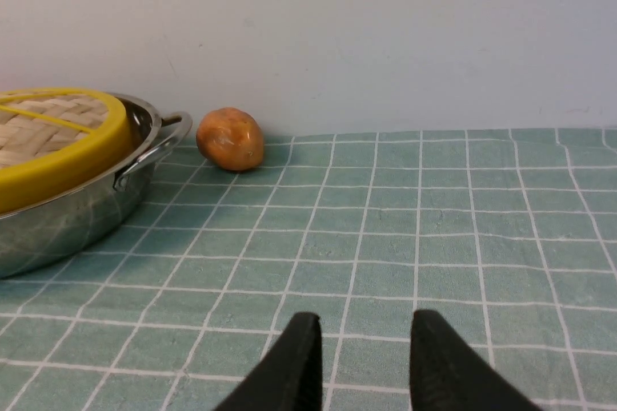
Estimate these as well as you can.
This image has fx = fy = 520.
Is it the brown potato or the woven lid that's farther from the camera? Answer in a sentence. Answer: In terms of distance to the camera, between the brown potato and the woven lid the larger belongs to the brown potato.
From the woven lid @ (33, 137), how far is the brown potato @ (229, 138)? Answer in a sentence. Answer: In the real scene, the woven lid and the brown potato are separated by 0.165 m, point to point.
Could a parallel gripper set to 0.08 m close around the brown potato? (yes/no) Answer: Yes.
